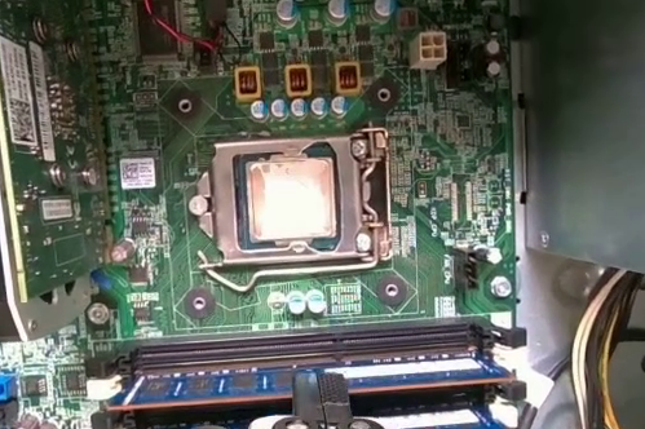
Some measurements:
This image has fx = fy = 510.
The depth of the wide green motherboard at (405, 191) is 197 millimetres.
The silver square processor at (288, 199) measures 32 millimetres across.
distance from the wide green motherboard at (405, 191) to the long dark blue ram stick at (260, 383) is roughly 90 millimetres
